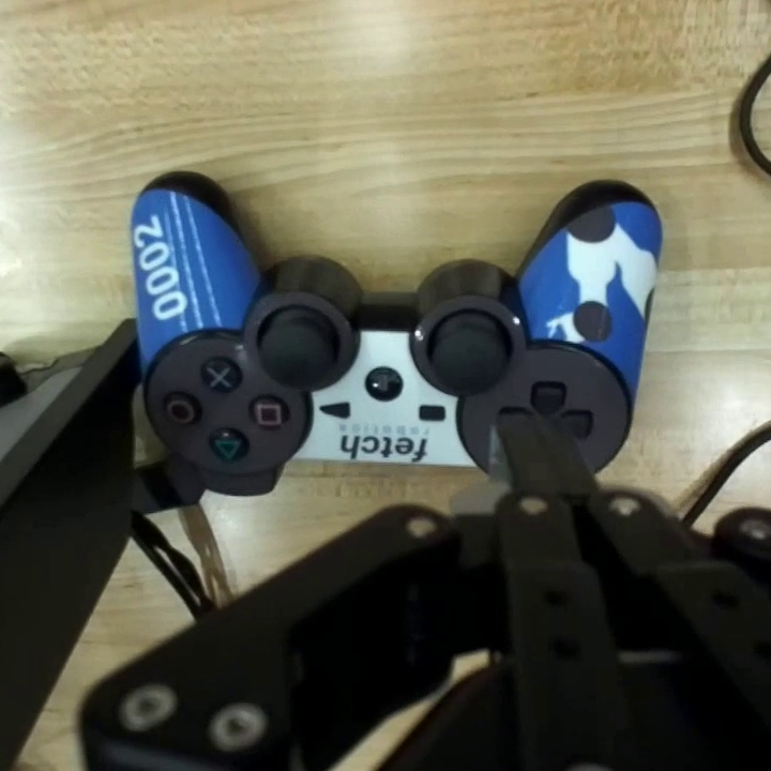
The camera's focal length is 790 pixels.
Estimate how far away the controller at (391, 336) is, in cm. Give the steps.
True size ≈ 13.9 cm
Opposite edges: (138, 331), (643, 342)
Size in the image = √((643 − 138)² + (342 − 331)²) = 505 px
Distance from the camera = focal length × true size ÷ size in the image = 790 × 13.9 ÷ 505 = 21.7 cm
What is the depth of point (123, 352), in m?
0.231
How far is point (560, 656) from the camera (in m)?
0.085
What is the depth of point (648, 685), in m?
0.090
